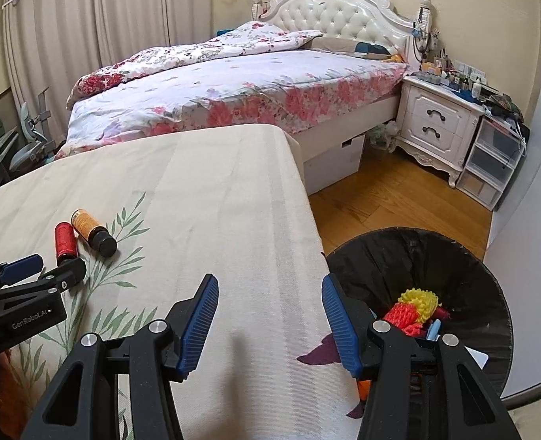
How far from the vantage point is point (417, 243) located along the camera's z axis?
28.3 cm

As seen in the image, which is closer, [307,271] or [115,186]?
[307,271]

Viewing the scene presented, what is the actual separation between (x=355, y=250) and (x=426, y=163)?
142.5 centimetres

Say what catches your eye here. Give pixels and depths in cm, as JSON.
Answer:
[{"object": "bin", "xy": [408, 257], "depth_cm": 28.6}, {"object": "orange bottle", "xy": [92, 231], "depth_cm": 16.9}, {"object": "red bottle", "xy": [64, 241], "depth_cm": 15.8}]

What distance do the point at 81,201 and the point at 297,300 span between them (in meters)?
0.274

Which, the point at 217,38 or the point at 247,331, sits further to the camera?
the point at 217,38

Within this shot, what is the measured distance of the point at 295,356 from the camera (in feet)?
0.402

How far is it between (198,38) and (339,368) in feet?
10.698

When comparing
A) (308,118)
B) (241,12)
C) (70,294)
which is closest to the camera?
(70,294)

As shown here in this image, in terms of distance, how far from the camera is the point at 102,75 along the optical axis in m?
0.815

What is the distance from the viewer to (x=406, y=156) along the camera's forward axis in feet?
4.761

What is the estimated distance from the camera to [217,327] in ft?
0.449

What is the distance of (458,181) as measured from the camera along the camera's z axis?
3.902 ft

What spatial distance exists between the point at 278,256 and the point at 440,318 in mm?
255

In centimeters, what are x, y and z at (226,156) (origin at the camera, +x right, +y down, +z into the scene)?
(-5.1, -7.4, 27.6)

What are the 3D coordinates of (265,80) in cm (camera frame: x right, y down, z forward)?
(-1.5, -43.2, 67.1)

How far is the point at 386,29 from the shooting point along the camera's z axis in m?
1.226

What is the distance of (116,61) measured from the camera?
1.778 meters
